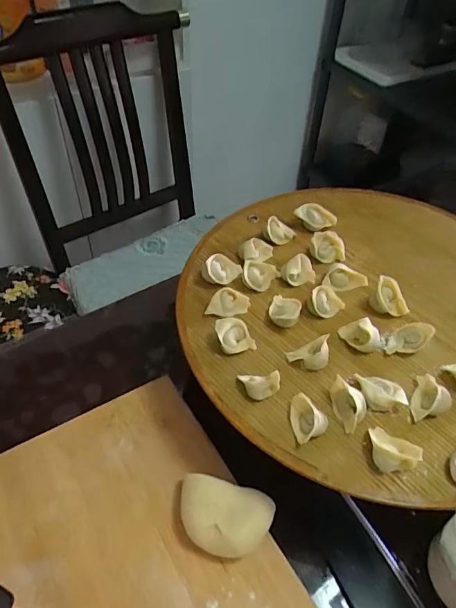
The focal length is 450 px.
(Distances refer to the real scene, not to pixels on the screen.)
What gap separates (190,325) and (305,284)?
15.4 centimetres

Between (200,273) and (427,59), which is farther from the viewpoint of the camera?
(427,59)

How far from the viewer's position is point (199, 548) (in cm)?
44.5

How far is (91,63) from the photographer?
40.12 inches

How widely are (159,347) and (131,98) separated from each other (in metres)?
0.88

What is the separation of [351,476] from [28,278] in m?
0.95

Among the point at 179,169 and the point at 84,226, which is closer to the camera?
the point at 84,226

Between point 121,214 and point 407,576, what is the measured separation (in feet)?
3.41

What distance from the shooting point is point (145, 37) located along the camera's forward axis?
1055 mm

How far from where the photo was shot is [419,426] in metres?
0.44

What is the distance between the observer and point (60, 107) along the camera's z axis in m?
1.12

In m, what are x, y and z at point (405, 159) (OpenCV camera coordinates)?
(0.570, -0.465, 1.462)

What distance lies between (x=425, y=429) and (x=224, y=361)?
205mm

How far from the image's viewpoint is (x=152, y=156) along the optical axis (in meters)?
1.49

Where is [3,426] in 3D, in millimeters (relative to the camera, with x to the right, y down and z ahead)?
(-274, 150, 556)

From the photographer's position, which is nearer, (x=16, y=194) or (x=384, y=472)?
(x=384, y=472)

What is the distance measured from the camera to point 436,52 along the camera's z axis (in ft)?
4.51

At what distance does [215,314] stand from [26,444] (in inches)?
10.22

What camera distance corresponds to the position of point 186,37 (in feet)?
3.86

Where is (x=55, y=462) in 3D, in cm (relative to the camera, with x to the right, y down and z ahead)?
(-19.1, 17.6, 50.4)

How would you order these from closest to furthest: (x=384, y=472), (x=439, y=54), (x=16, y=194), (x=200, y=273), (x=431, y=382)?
(x=384, y=472)
(x=431, y=382)
(x=200, y=273)
(x=16, y=194)
(x=439, y=54)

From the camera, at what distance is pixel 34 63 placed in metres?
0.97

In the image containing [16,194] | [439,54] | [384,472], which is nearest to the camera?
[384,472]
